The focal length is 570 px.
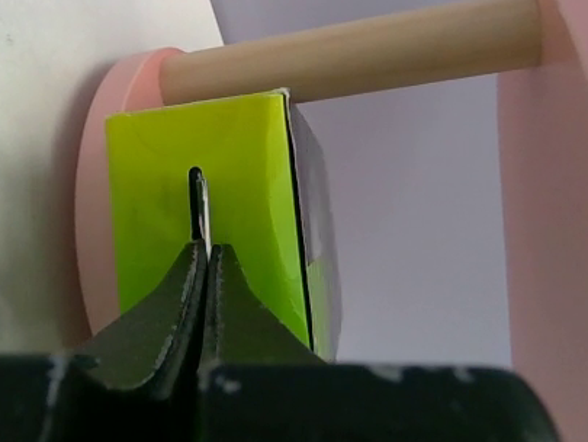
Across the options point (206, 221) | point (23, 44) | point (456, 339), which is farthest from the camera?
point (456, 339)

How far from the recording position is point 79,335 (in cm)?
21.3

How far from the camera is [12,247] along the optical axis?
0.179 meters

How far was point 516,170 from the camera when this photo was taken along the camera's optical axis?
0.290m

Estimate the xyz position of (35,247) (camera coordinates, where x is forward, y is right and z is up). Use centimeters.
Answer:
(19.1, -9.0, -1.0)

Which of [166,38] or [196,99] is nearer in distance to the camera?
[196,99]

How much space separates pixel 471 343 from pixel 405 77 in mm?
526

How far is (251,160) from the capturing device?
5.80 inches

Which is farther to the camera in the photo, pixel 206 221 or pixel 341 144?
pixel 341 144

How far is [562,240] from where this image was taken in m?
0.219

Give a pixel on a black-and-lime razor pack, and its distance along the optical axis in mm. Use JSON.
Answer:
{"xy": [150, 195], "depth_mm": 152}

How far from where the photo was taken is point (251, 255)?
0.149 m

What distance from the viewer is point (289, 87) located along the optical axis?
9.12 inches

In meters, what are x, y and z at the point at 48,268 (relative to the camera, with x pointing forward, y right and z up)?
(0.198, -0.088, -0.017)

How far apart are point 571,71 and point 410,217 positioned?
0.384m

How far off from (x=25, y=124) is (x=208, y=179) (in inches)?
3.38

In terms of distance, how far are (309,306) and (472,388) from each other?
0.397 feet

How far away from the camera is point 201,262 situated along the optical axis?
0.125 metres
